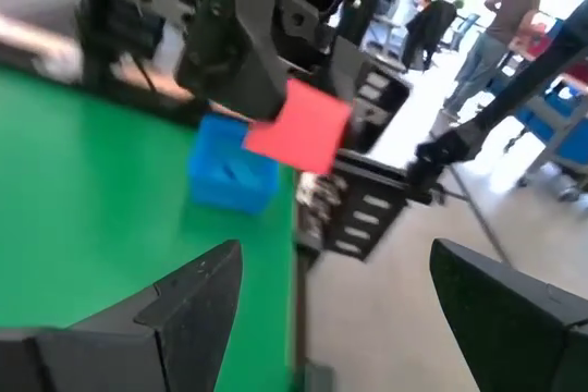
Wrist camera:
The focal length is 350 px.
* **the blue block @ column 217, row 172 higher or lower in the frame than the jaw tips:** higher
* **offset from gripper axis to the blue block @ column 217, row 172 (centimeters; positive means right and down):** (-12.2, 6.7)
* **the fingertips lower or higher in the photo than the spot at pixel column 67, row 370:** higher
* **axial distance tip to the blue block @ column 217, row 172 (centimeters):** 34.0
